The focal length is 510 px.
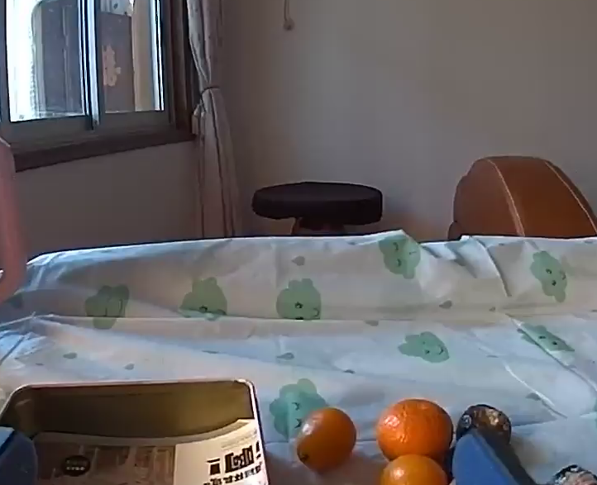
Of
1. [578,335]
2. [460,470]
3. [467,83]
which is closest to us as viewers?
[460,470]

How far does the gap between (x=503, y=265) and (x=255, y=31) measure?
240.2 centimetres

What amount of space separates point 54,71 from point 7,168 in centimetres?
150.2

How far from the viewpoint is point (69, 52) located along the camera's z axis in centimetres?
171.0

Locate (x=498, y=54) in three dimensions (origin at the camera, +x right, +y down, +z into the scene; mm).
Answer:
(1036, -970, 2333)

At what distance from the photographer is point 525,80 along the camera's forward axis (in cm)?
232.5

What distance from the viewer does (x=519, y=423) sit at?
312mm

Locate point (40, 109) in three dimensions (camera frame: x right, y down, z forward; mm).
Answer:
(-895, -492, 1583)

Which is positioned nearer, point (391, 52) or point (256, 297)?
point (256, 297)

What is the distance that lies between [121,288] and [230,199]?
6.772ft

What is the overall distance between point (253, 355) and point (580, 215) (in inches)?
50.13

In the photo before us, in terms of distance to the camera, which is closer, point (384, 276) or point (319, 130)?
point (384, 276)

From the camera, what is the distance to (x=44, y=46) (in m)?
1.57

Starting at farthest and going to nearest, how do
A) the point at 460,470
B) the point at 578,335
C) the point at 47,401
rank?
the point at 578,335
the point at 47,401
the point at 460,470

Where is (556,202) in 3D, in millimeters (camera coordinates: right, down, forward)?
(774, -134, 1375)

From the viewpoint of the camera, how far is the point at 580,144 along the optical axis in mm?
2325

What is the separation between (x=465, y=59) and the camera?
7.807ft

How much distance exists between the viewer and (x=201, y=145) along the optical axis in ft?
8.02

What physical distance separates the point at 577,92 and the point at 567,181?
117.3cm

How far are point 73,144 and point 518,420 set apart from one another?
1632mm

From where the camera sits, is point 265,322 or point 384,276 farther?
point 384,276

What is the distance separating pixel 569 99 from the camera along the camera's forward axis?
7.503 ft

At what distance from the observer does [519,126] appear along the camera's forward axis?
238.9cm
